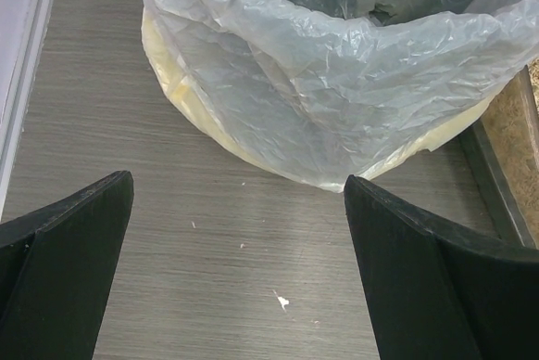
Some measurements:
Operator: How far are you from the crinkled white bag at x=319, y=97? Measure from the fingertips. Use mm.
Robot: approx 53 millimetres
